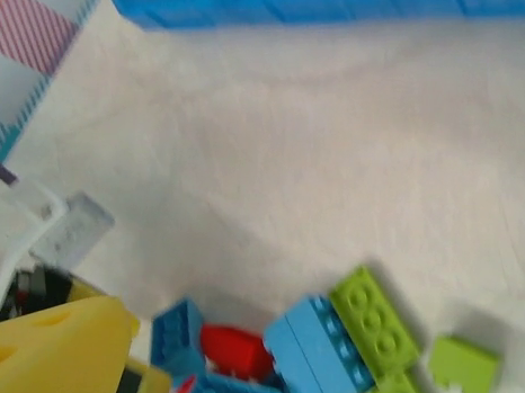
Input: is the small green brick at <462, 363> left of the jaws
[1] Yes [2] No
Output: [2]
Input: Is the separation between the lime green lego at <386, 346> and the tool tip below 4 inches?
[1] Yes [2] No
Output: [2]
Input: Is the gripper going to be short of the small green brick at <462, 363> even after moving 8 inches in the direction it points?
[1] No [2] Yes
Output: [1]
